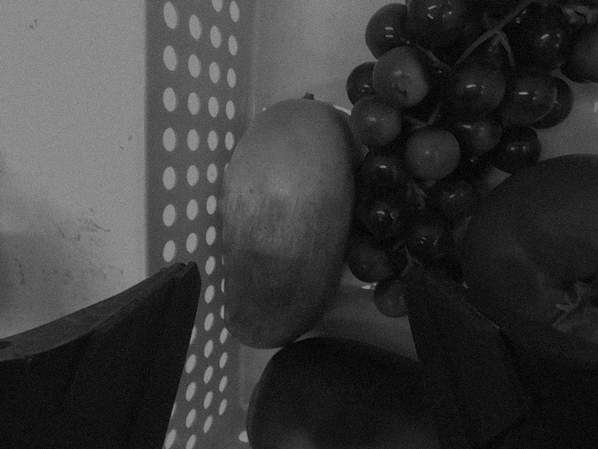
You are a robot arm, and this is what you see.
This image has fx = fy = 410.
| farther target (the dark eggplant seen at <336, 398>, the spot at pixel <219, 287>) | the spot at pixel <219, 287> |
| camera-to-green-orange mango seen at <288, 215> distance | 16.7cm |
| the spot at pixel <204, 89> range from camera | 17.5cm |
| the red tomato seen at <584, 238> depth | 12.4cm |
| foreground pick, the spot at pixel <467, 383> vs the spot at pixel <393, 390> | the spot at pixel <467, 383> |
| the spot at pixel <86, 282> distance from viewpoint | 27.6cm |
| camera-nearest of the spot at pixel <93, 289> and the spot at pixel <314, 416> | the spot at pixel <314, 416> |
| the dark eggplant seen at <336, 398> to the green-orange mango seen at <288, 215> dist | 7.8cm |
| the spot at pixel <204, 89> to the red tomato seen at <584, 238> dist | 15.3cm |
